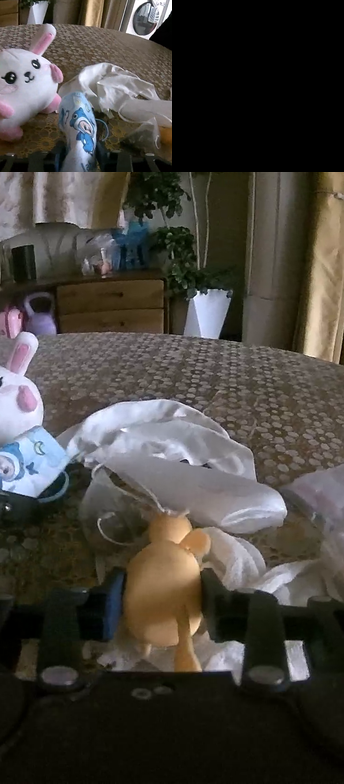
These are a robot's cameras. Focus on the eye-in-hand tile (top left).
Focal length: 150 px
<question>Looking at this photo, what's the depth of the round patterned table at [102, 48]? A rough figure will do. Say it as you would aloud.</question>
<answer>Forty centimetres.</answer>
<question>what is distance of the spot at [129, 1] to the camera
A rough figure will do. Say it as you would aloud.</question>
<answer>One hundred thirty-eight centimetres.</answer>
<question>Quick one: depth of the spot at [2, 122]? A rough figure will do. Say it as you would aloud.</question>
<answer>Thirteen centimetres.</answer>
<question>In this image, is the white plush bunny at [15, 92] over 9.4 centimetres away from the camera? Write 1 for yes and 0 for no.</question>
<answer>1</answer>
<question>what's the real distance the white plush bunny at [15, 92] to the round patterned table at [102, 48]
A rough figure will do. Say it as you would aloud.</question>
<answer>Thirty-one centimetres.</answer>
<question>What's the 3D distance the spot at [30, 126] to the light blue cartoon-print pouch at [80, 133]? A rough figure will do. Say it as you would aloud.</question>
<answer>Nine centimetres.</answer>
